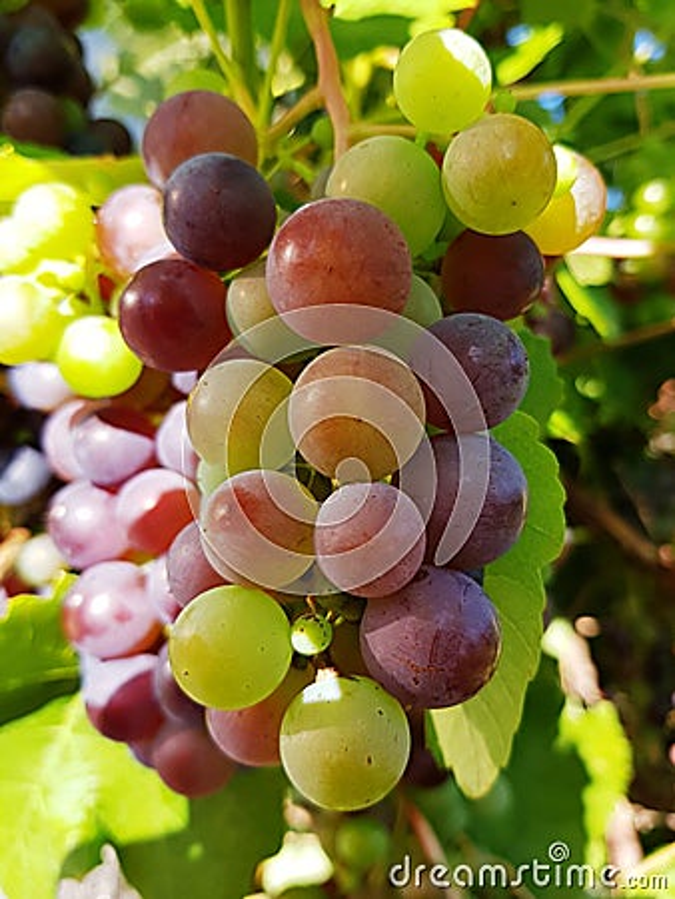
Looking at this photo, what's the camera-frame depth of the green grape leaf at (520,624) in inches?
9
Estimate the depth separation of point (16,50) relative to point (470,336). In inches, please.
5
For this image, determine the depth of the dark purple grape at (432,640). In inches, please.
8
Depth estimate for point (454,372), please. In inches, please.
8
